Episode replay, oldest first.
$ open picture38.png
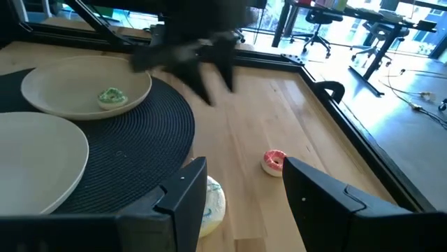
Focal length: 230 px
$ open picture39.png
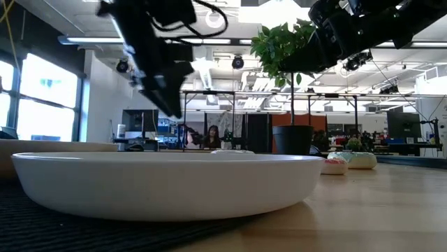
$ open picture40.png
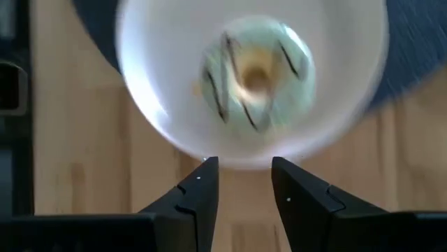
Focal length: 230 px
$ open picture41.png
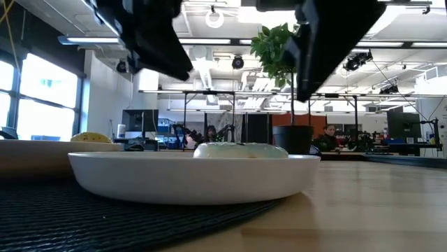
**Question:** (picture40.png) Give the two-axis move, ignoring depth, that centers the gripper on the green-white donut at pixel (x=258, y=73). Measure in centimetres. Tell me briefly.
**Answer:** Approximately 1.0 centimetres right and 3.6 centimetres up.

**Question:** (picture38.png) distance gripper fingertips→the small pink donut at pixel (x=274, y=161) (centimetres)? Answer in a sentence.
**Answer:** The small pink donut at pixel (x=274, y=161) is 25.9 centimetres away.

